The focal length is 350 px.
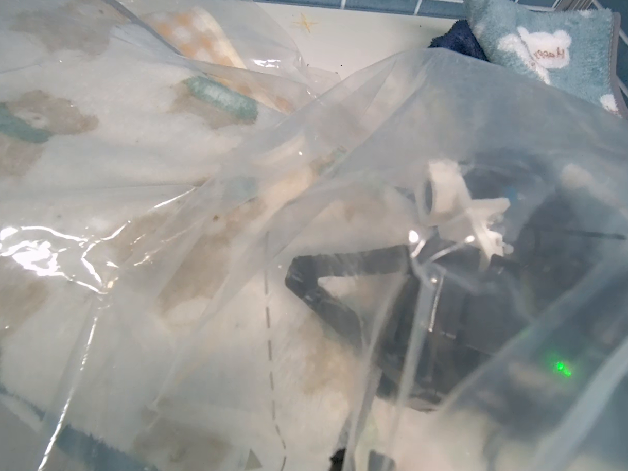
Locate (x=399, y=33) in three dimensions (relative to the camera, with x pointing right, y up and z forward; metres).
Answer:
(0.120, 0.256, 0.470)

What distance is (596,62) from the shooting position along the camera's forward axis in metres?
0.374

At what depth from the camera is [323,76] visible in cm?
40.4

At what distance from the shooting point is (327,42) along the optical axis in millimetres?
429

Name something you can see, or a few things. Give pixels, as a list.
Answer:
- blanket (37, 147)

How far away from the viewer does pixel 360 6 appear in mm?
498

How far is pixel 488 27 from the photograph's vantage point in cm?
34.3

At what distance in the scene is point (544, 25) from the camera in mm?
370

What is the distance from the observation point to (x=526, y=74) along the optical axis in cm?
33.2

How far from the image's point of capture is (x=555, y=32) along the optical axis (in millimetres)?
373
